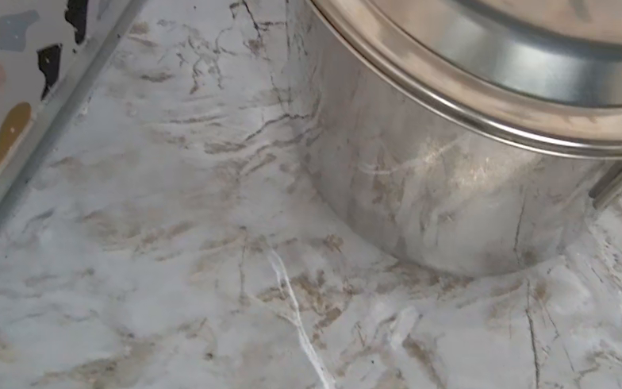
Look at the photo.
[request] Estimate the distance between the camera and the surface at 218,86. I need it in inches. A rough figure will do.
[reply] 17 in.
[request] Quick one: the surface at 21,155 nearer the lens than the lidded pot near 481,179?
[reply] No.
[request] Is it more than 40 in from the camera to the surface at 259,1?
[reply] No.
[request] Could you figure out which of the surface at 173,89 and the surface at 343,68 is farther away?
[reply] The surface at 173,89.
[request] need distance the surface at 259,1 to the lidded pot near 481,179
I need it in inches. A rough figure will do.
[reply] 11 in.
